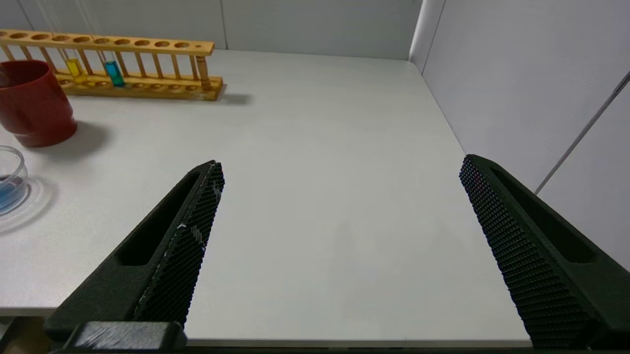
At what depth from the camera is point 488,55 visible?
42.3 cm

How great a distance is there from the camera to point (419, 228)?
1.202 ft

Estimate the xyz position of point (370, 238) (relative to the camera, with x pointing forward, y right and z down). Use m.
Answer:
(0.352, 0.058, 0.063)

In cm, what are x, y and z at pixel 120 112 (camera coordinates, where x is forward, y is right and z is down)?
(49.6, -30.7, -10.6)

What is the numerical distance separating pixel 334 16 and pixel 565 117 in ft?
1.601

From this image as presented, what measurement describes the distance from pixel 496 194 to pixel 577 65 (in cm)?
28.1

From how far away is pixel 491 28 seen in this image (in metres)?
0.417

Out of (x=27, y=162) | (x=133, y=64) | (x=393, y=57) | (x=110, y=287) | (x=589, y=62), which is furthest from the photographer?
(x=393, y=57)

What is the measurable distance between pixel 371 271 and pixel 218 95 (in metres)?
0.396

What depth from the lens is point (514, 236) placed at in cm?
9.1

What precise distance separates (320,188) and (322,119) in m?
0.158

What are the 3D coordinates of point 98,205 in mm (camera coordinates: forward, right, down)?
(362, -250, 28)

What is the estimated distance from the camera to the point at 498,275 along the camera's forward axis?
12.86 inches

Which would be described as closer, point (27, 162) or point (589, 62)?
point (589, 62)

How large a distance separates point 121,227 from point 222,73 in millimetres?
377

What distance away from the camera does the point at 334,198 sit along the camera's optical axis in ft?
1.290

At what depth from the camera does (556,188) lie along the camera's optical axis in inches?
12.09

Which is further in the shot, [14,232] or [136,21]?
[136,21]

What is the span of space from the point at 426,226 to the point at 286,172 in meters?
0.187

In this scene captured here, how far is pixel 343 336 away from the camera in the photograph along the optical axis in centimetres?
27.2

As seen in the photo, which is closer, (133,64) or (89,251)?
(89,251)

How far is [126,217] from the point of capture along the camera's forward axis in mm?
352

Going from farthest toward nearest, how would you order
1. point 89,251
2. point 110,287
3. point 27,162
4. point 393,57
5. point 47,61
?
point 393,57
point 47,61
point 27,162
point 89,251
point 110,287
